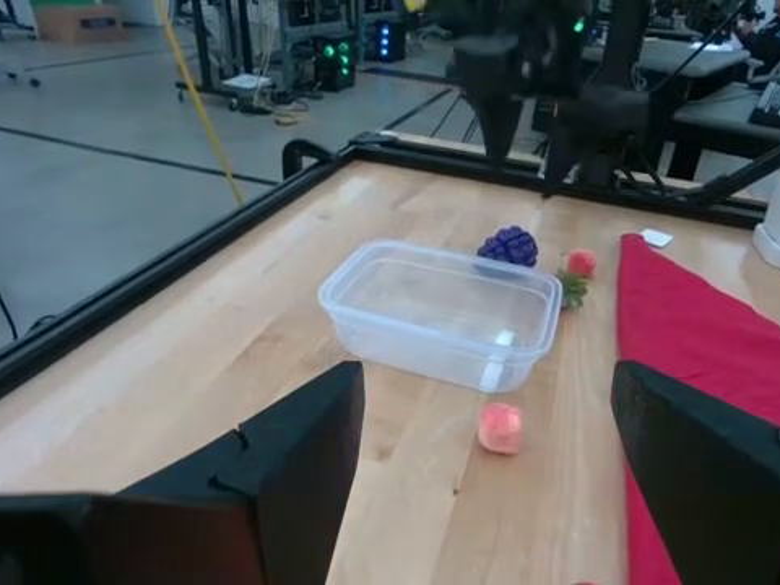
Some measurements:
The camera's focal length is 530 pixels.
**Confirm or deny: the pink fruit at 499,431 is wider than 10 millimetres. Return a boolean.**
true

